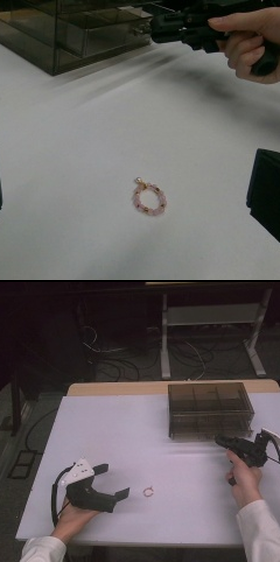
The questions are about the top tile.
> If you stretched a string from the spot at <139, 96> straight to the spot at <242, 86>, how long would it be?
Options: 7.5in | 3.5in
7.5in
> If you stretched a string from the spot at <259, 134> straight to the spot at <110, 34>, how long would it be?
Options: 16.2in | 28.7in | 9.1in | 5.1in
9.1in
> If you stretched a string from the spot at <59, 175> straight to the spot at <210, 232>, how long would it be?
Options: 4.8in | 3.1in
4.8in
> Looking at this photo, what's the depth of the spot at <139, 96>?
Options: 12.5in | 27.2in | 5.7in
12.5in
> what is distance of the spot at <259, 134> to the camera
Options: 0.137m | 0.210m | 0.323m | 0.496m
0.323m
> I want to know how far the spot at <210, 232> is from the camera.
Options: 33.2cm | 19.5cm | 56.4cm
19.5cm
